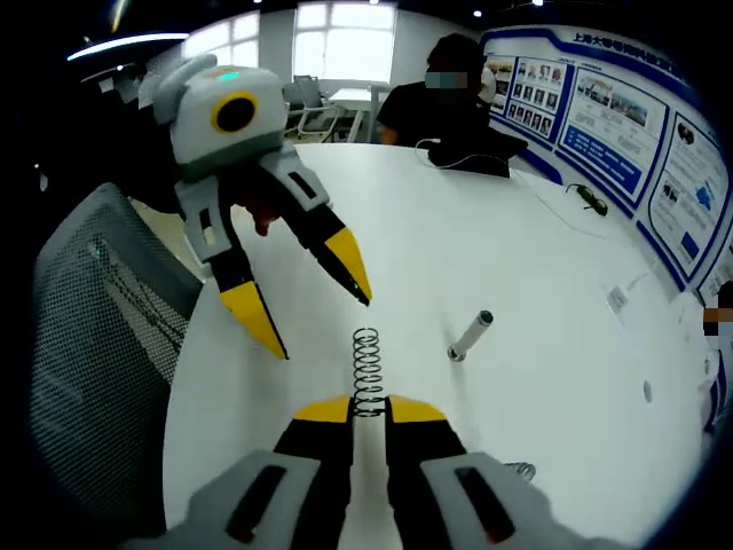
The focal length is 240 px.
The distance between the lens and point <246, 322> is 11.4 cm.
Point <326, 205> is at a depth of 15.0 cm.
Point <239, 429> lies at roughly 13.4 cm from the camera.
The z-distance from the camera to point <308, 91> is 158.5 cm.
